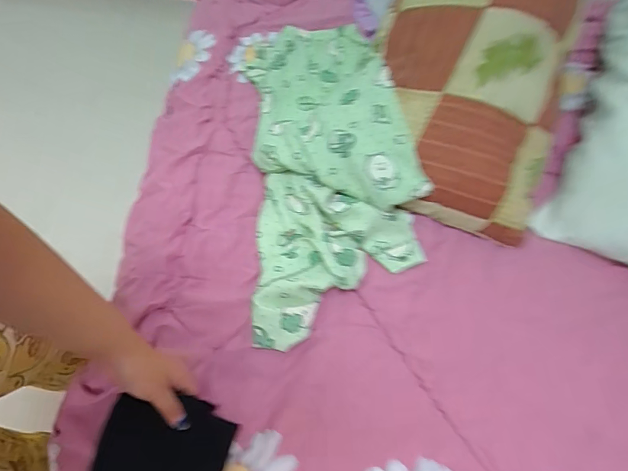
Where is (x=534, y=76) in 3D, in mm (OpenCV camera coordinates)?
(327, -236, 565)

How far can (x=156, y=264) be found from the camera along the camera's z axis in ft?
1.828

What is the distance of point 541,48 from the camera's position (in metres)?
0.589

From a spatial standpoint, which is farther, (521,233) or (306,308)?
(521,233)

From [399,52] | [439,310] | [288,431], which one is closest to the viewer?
[288,431]

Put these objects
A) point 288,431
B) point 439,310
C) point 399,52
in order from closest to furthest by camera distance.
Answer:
point 288,431 → point 439,310 → point 399,52

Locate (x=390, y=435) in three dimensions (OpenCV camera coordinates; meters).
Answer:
(0.099, 0.261, 0.496)

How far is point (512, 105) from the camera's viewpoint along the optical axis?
56.6cm

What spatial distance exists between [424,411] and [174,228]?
451 mm

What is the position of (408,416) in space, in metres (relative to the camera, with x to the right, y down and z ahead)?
(0.125, 0.241, 0.507)

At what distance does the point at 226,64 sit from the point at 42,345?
1.862 ft

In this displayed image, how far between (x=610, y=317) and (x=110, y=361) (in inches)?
26.35

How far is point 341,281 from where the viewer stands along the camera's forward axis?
0.548m

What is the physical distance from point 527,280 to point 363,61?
458 mm

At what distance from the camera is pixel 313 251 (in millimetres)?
576

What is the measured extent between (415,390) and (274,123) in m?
0.481

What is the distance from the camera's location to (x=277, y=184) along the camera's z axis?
0.623m

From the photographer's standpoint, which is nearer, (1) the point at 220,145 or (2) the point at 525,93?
(2) the point at 525,93

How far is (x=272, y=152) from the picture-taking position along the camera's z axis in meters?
0.607

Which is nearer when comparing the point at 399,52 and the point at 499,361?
the point at 499,361

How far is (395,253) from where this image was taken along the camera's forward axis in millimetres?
592

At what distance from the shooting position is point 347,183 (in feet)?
1.898

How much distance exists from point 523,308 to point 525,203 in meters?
0.158
